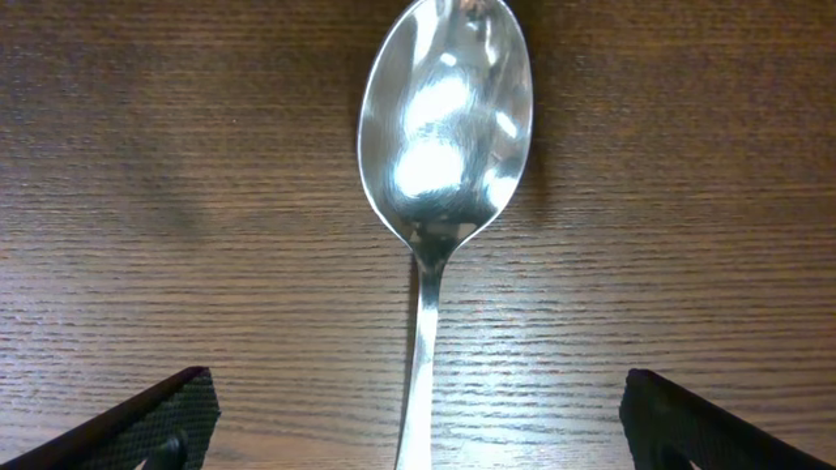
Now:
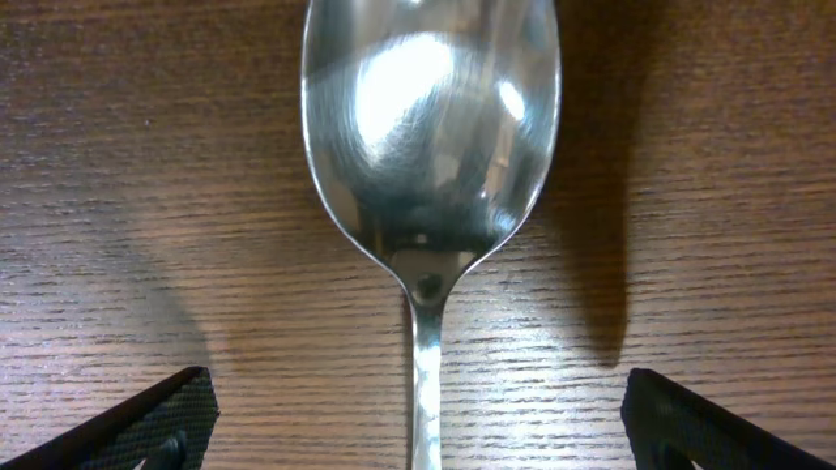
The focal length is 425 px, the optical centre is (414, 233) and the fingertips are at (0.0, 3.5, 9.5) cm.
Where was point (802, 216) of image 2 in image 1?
[697, 215]
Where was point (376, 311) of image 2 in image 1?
[390, 274]
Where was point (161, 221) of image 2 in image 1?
[233, 195]
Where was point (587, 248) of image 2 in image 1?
[548, 232]
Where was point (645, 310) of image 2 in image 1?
[590, 282]
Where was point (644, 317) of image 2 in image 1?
[589, 288]
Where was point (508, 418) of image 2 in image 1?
[485, 368]
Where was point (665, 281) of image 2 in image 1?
[604, 260]
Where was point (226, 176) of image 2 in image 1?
[288, 164]
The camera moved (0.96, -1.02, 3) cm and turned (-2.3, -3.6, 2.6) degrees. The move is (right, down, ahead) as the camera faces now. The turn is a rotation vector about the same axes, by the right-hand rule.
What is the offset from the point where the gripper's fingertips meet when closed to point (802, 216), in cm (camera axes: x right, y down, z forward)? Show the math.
In image 1: (697, 215)
Lens distortion: small
With the camera's turn undone = (697, 215) rotated by (2.3, 3.6, -2.6) degrees = (737, 183)
Parallax in x = 737 - 802 = -65 px
Pixels from centre = 737 - 414 = 323 px
Depth = (focal length · move right - pixels from centre · move ahead) / parallax = (425 · 0.96 - 323 · 3) / (-65) = (408 - 969) / (-65) = -561 / (-65) = 8.6 cm
Right of the camera = (x - centre x) · depth / focal length = (802 - 414) · 8.6 / 425 = 7.9 cm
Down from the camera = (y - centre y) · depth / focal length = (216 - 233) · 8.6 / 425 = -0.3 cm
Offset = (right, down, depth) - fingertips = (7.9, -0.3, 8.6) - (0.0, 3.5, 9.5) = (7.9, -3.8, -0.9) cm
If I closed now, would that point be between the fingertips? no
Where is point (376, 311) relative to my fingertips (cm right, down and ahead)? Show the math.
In image 1: (390, 274)
Lens distortion: small
With the camera's turn undone = (390, 274) rotated by (2.3, 3.6, -2.6) degrees = (418, 257)
Parallax in y = 257 - 311 = -54 px
Pixels from centre = 257 - 233 = 24 px
Depth = (focal length · move down - pixels from centre · move ahead) / parallax = (425 · (-1.02) - 24 · 3) / (-54) = (-433.5 - 72) / (-54) = -505.5 / (-54) = 9.4 cm
Right of the camera = (x - centre x) · depth / focal length = (376 - 414) · 9.4 / 425 = -0.8 cm
Down from the camera = (y - centre y) · depth / focal length = (311 - 233) · 9.4 / 425 = 1.7 cm
Offset = (right, down, depth) - fingertips = (-0.8, 1.7, 9.4) - (0.0, 3.5, 9.5) = (-0.8, -1.8, -0.1) cm
If I closed now, would that point be between the fingertips? maybe
